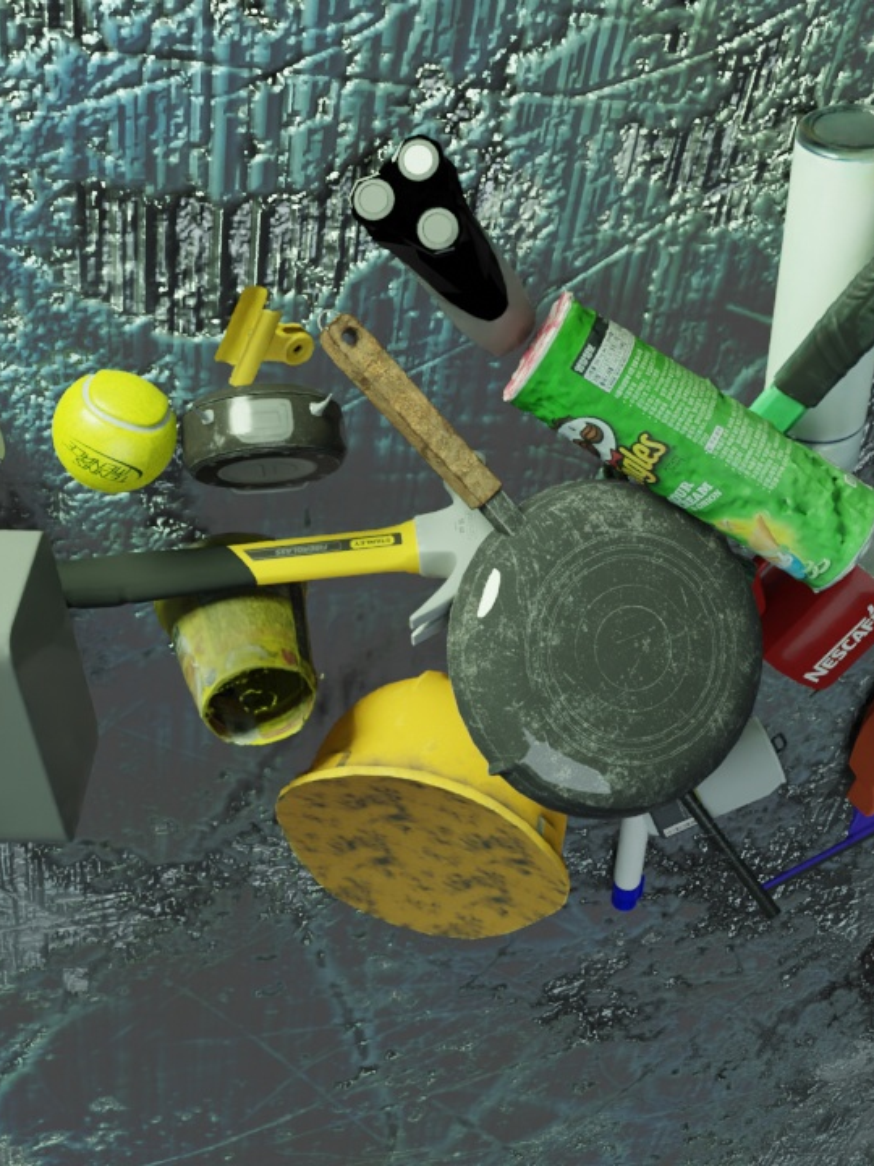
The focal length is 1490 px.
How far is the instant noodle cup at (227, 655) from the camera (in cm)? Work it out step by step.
Edge pixels: (157, 619), (306, 619)
True size parallel to the image plane ≈ 9.2 cm
Size in the image = 306 - 157 = 149 px
Distance = focal length × true size / size in the image = 1490 × 9.2 / 149 = 92.0 cm
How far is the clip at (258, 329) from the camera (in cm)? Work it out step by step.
Edge pixels: (229, 382), (310, 335)
True size parallel to the image plane ≈ 5.2 cm
Size in the image = √((310 - 229)² + (382 - 335)²) = 94 px
Distance = focal length × true size / size in the image = 1490 × 5.2 / 94 = 82.4 cm
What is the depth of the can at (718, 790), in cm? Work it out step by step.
Edge pixels: (653, 835), (765, 728)
True size parallel to the image plane ≈ 12.2 cm
Size in the image = √((765 - 653)² + (835 - 728)²) = 155 px
Distance = focal length × true size / size in the image = 1490 × 12.2 / 155 = 117.3 cm
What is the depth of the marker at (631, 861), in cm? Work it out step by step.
Edge pixels: (636, 815), (625, 911)
True size parallel to the image plane ≈ 8.1 cm
Size in the image = √((636 - 625)² + (911 - 815)²) = 97 px
Distance = focal length × true size / size in the image = 1490 × 8.1 / 97 = 124.4 cm
